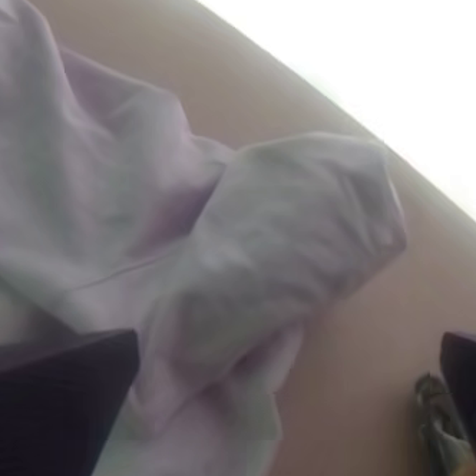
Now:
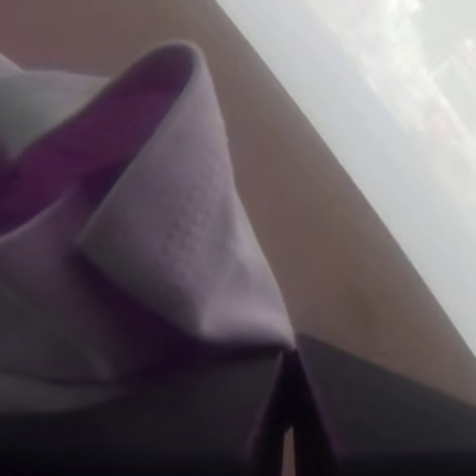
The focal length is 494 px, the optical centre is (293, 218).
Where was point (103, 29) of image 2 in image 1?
[220, 73]
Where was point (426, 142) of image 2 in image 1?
[403, 121]
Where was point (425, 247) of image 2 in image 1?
[425, 175]
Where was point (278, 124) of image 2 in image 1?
[331, 115]
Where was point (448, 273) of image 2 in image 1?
[442, 188]
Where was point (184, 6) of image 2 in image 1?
[256, 58]
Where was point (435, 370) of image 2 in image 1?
[461, 232]
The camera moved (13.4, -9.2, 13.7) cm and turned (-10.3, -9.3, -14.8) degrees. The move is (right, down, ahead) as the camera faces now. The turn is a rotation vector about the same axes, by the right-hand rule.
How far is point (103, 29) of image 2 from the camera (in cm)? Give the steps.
Match in image 1: (220, 73)
Lens distortion: too large to triangulate
Estimated depth ~ 21.6 cm
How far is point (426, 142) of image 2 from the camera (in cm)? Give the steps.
Match in image 1: (403, 121)
Lens distortion: small
Corrected for the turn = (403, 121) rotated by (10.3, 9.3, 14.8) degrees = (535, 63)
Shift in x = 535 - 426 = 109 px
Pixels from centre = 535 - 293 = 242 px
Depth = (focal length * move right - pixels from centre * move ahead) / shift = (494 * 13.4 - 242 * 13.7) / 109 = (6619.6 - 3315.4) / 109 = 3304.2 / 109 = 30.3 cm
